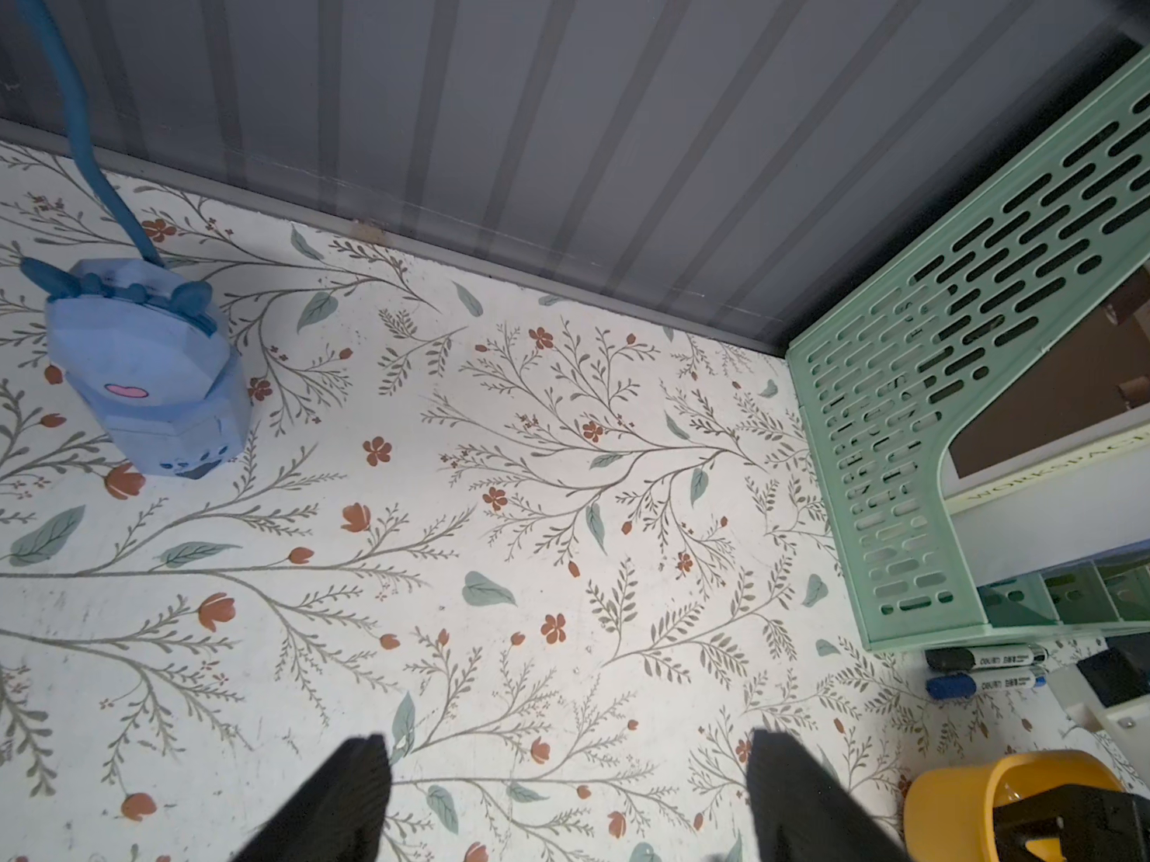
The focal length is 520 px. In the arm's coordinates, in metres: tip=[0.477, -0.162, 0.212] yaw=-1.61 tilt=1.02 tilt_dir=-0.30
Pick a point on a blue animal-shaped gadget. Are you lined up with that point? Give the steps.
Blue animal-shaped gadget: pixel (135, 324)
Going straight down, the gripper lands at: (408, 763)
Offset right in the picture ≈ -0.126 m
Offset up in the picture ≈ 0.127 m
Picture right, in the arm's axes = (cos(yaw), sin(yaw)) = (cos(-1.61), sin(-1.61)) = (-0.039, -0.999)
Picture up, in the arm's axes = (-sin(yaw), cos(yaw)) = (0.999, -0.039)
Move = offset right × picture right + offset up × picture up = -0.126 × (-0.039, -0.999) + 0.127 × (0.999, -0.039) = (0.132, 0.121) m
Target = tip + move = (0.477, -0.162) + (0.132, 0.121) = (0.609, -0.041) m
Distance to move = √(0.132² + 0.121²) = 0.179 m
Lined up (within 0.02 m)? 0.179 ≥ 0.02, so no
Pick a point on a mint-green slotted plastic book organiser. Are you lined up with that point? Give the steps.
Mint-green slotted plastic book organiser: pixel (937, 334)
Going straight down, the gripper lands at: (408, 763)
Offset right in the picture ≈ 0.305 m
Offset up in the picture ≈ 0.243 m
Picture right, in the arm's axes = (cos(yaw), sin(yaw)) = (cos(-1.61), sin(-1.61)) = (-0.039, -0.999)
Picture up, in the arm's axes = (-sin(yaw), cos(yaw)) = (0.999, -0.039)
Move = offset right × picture right + offset up × picture up = 0.305 × (-0.039, -0.999) + 0.243 × (0.999, -0.039) = (0.231, -0.314) m
Target = tip + move = (0.477, -0.162) + (0.231, -0.314) = (0.708, -0.476) m
Distance to move = √(0.231² + (-0.314)²) = 0.390 m
Lined up (within 0.02 m)? 0.390 ≥ 0.02, so no
